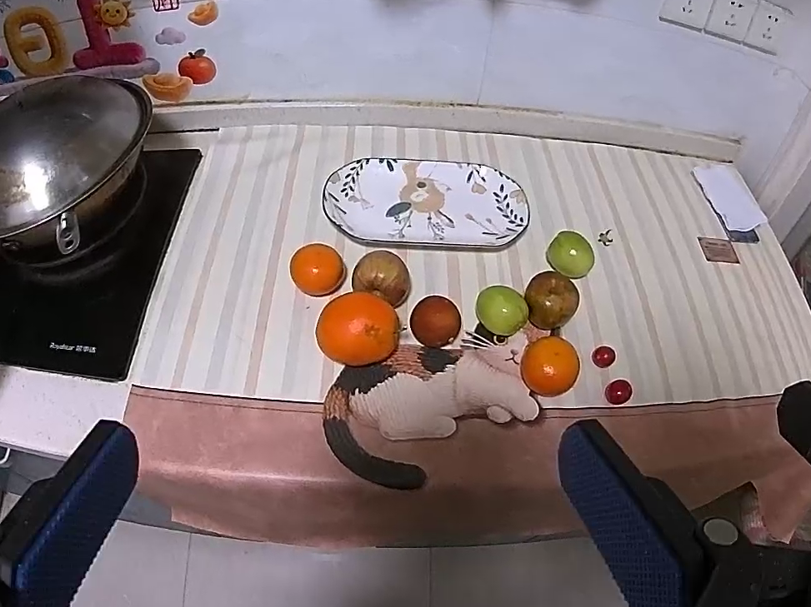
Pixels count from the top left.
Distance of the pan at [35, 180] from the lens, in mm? 496 millimetres
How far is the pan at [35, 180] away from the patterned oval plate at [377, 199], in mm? 444 millimetres
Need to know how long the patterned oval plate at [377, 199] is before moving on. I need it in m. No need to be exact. 0.28 metres
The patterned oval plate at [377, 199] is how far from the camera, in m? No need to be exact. 0.70 metres
